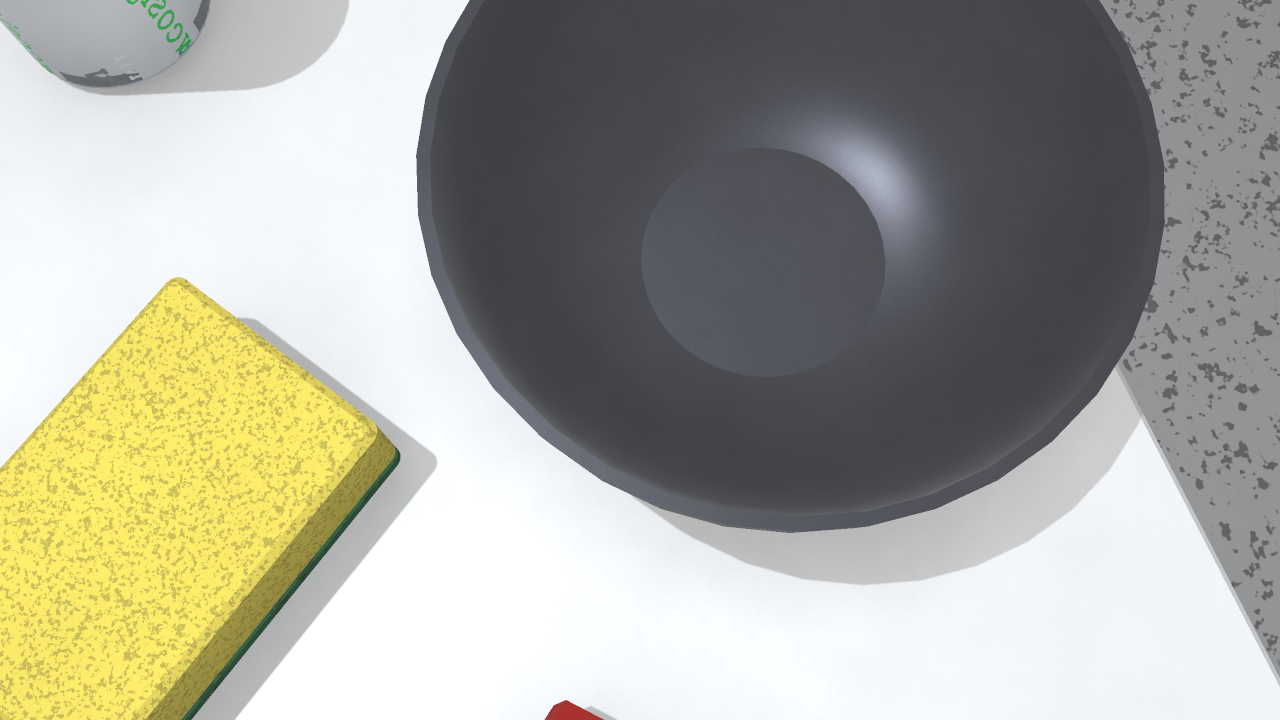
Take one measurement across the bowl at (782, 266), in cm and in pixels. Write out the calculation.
Physical span ≈ 15.2 cm
Endpoints: (429, 266), (1156, 266)
Apparent span = 1156 - 429 = 727 px
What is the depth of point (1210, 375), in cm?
108.2
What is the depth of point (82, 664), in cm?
27.6
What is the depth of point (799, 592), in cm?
31.1
